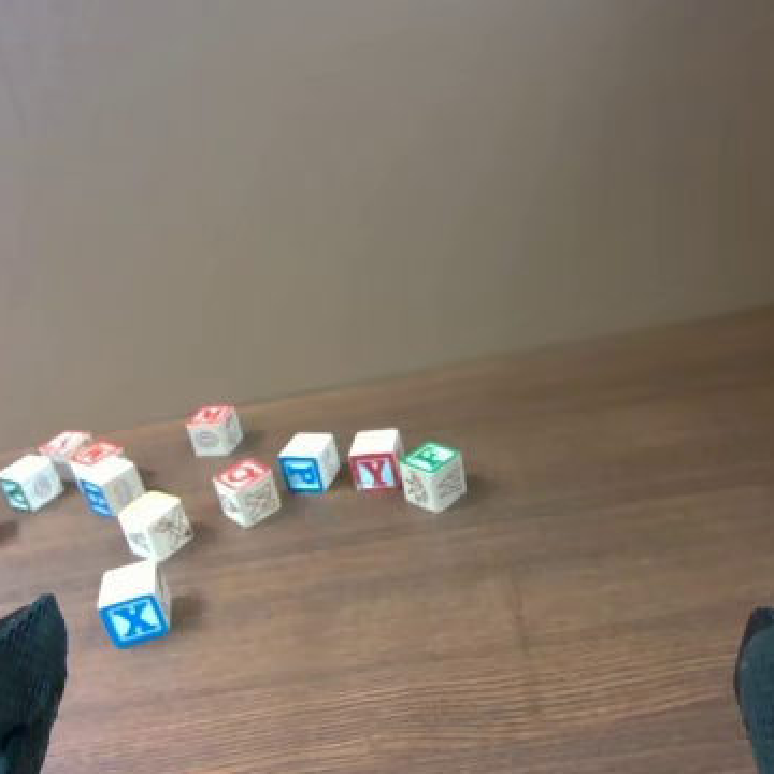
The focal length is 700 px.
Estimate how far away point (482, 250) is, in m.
0.594
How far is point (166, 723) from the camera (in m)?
0.325
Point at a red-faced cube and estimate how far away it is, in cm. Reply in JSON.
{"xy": [377, 448], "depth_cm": 46.3}
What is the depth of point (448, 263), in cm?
59.7
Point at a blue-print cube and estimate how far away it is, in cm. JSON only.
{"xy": [134, 592], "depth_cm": 36.8}
